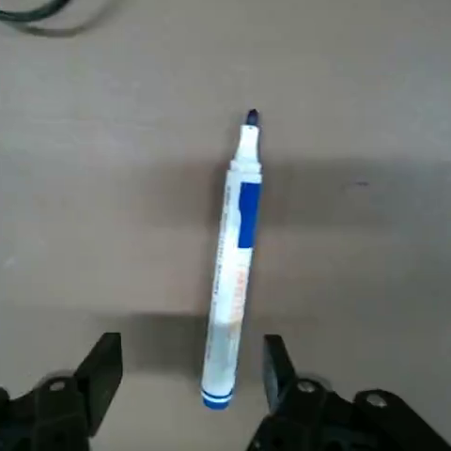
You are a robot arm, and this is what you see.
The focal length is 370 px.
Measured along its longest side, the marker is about 5 in.
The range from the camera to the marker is 6 in.
